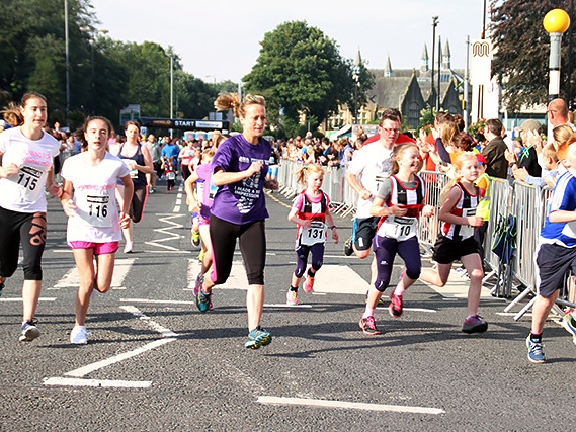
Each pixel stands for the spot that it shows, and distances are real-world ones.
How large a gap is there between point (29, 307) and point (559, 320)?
476 cm

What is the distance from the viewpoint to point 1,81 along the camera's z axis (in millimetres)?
71635

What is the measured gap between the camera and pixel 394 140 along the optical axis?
29.3 ft

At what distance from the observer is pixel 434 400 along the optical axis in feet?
18.3

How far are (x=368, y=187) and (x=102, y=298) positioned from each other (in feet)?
9.06

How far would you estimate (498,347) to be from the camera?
7341mm

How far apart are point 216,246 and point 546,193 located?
357cm

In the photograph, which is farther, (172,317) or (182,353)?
(172,317)

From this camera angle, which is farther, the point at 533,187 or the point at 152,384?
the point at 533,187

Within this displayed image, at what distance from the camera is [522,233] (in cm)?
964

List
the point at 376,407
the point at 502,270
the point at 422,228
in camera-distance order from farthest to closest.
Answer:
the point at 422,228
the point at 502,270
the point at 376,407

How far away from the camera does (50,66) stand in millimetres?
68219

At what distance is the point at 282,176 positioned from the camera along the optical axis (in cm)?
3363

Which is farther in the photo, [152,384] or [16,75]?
[16,75]

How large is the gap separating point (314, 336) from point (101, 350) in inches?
67.3

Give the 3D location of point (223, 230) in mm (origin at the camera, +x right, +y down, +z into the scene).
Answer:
(-472, 103, 6946)

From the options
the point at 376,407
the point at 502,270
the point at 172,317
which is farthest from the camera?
the point at 502,270

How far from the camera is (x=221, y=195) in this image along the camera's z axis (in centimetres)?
697

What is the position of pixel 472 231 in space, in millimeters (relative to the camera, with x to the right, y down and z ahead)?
(1558, 128, 8041)

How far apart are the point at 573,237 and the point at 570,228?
2.7 inches

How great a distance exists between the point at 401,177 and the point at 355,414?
117 inches

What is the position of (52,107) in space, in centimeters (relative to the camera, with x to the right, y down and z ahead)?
(-1625, -746, 6577)

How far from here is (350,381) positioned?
5985 mm
